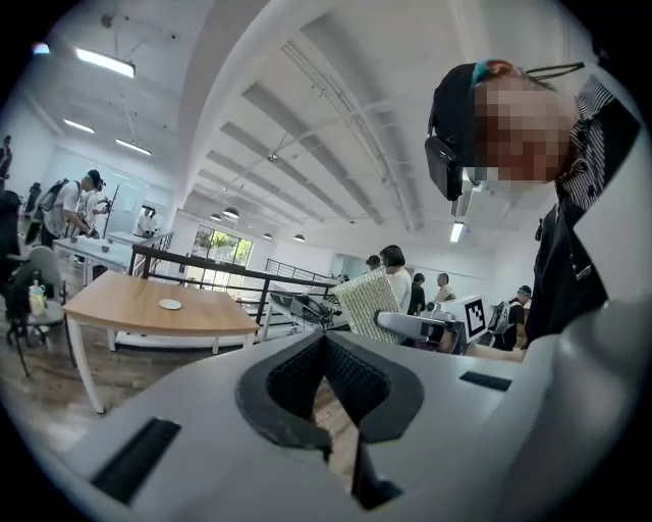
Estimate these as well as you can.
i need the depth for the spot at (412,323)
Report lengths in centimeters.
18.7 cm
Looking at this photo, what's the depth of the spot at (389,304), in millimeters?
221 mm
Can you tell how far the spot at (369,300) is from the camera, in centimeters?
22.2 cm
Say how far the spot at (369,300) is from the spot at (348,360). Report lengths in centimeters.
15.6 cm
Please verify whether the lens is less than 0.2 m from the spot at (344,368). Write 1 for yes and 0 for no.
1
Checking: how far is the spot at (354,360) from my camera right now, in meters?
0.072 m
